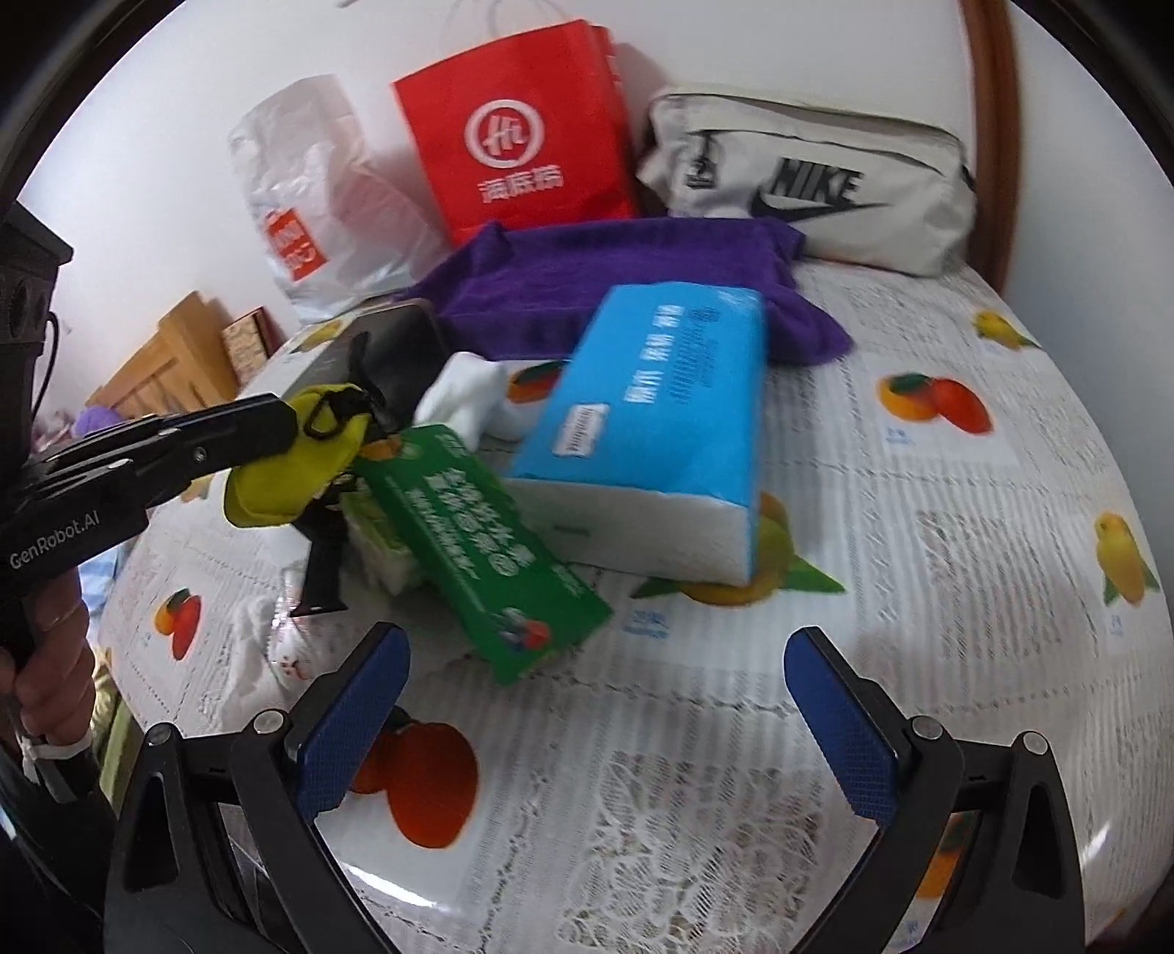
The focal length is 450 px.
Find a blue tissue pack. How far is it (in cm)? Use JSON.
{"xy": [633, 472], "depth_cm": 15.1}
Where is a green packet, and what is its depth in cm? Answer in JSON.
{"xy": [519, 604], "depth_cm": 16.1}
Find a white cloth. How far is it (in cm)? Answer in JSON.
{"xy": [467, 392], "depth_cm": 23.3}
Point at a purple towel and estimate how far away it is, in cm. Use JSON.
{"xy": [523, 293], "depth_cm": 38.7}
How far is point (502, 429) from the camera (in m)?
0.26
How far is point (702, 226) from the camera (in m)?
0.37
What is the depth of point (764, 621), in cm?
16.3
